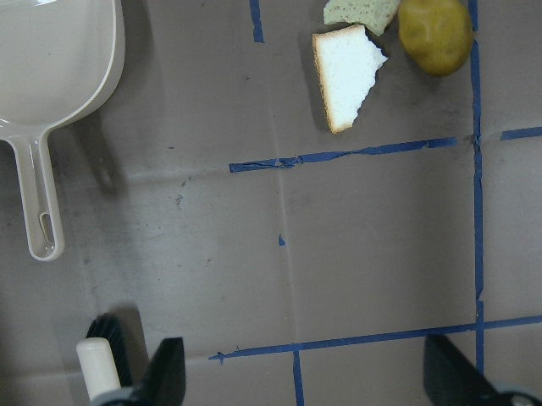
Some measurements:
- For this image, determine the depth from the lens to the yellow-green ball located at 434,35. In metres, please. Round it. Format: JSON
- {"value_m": 0.38}
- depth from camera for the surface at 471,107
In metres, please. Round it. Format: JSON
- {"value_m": 0.44}
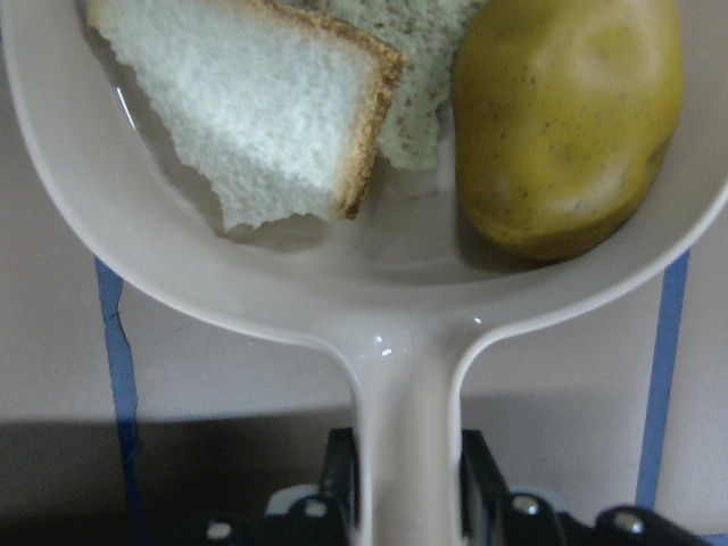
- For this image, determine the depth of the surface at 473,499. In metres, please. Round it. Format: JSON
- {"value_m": 0.13}
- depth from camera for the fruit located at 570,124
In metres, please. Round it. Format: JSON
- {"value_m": 0.15}
